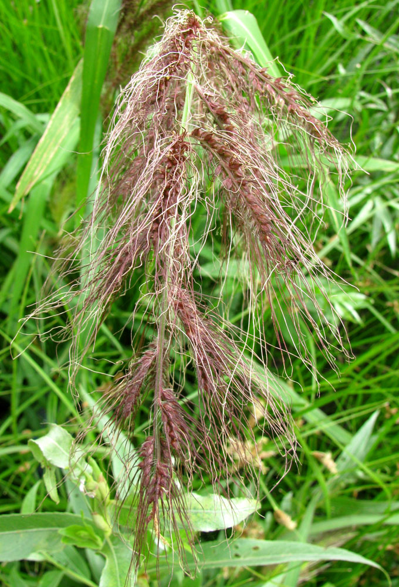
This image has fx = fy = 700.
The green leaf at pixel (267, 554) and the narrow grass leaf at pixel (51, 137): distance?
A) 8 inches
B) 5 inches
A
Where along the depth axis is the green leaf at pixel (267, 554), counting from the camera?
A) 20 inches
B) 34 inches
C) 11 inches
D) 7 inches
C
